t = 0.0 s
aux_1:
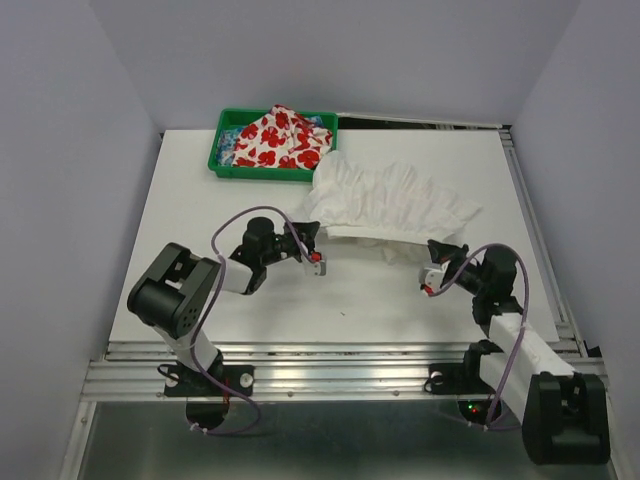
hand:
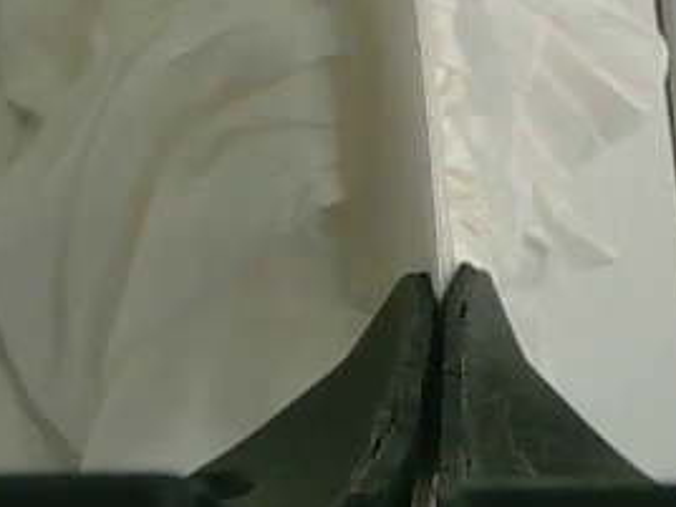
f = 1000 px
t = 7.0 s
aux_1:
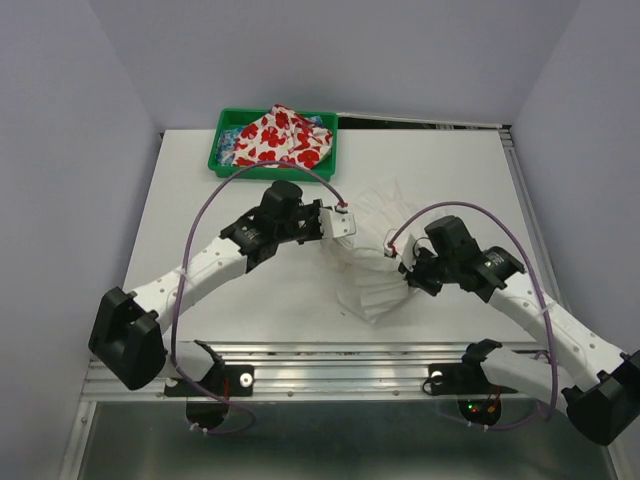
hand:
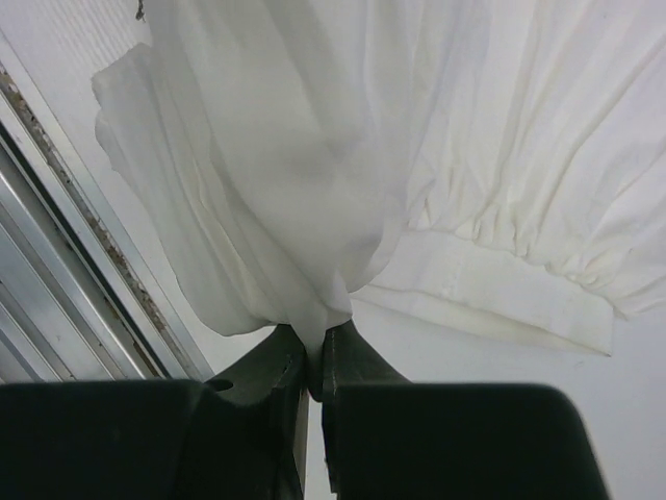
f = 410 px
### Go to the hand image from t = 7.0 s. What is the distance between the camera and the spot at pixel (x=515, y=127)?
24.2 centimeters

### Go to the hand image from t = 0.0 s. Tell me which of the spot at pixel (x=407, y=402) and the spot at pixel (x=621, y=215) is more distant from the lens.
The spot at pixel (x=621, y=215)

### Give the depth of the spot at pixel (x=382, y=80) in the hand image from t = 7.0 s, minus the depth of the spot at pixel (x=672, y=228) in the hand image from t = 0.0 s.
-43.2 centimeters

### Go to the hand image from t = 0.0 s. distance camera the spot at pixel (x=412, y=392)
9.4 centimeters

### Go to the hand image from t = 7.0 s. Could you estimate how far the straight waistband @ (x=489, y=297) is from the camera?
24.6 centimeters

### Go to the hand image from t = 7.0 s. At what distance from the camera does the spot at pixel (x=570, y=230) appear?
25.3 centimeters

